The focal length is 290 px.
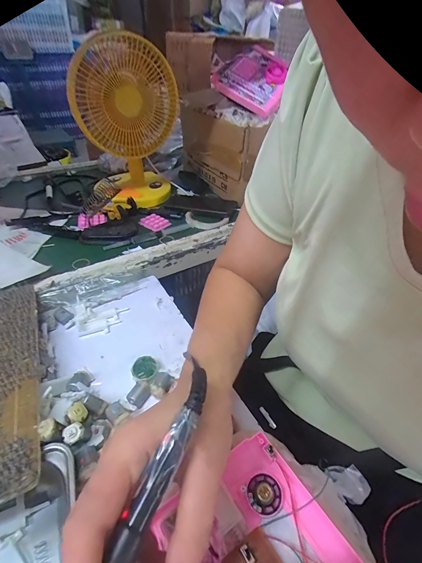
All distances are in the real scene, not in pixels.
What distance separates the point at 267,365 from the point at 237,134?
1.636 ft

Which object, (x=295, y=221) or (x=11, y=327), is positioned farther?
(x=11, y=327)

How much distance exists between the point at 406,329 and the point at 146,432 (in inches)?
7.44

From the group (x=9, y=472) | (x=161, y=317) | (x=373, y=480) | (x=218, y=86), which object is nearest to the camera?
(x=9, y=472)

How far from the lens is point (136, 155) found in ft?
2.173

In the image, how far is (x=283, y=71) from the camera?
61.6cm

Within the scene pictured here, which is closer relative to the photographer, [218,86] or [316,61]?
[316,61]

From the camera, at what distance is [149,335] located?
420 mm

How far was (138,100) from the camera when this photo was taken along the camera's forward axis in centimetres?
68.2

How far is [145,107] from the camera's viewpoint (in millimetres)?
600

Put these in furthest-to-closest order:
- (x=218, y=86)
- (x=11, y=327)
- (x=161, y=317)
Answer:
(x=218, y=86)
(x=161, y=317)
(x=11, y=327)

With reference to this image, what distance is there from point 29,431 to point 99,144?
53.6cm

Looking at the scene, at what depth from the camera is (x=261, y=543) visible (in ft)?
0.719

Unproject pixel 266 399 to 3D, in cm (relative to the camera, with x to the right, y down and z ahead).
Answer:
(8.0, 17.0, 42.2)

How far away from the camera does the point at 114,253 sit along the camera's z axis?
0.568m

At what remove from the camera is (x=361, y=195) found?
0.695ft

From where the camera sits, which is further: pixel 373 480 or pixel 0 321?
pixel 0 321

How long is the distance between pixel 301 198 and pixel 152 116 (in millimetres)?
504

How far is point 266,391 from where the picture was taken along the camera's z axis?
0.429 m

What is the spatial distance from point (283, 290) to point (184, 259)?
29.9 cm

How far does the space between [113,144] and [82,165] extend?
38.0 centimetres

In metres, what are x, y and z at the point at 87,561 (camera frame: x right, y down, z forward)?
(-0.053, 0.121, 0.127)

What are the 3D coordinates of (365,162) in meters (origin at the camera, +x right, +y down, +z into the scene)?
(0.109, -0.083, 0.205)
